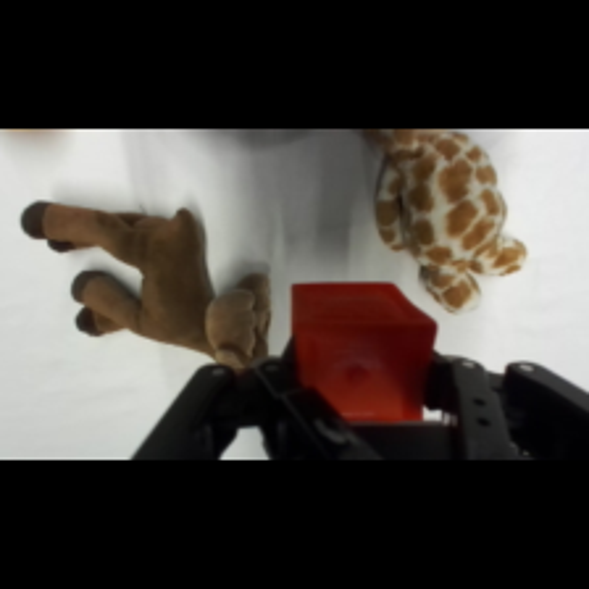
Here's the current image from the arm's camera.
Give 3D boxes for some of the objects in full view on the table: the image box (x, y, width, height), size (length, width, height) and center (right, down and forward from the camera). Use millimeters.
1. giraffe plush toy: [365, 129, 161, 184]; [168, 97, 61]; [125, -69, 263] mm
2. brown plush toy: [21, 202, 250, 166]; [185, 117, 67]; [-112, -11, 270] mm

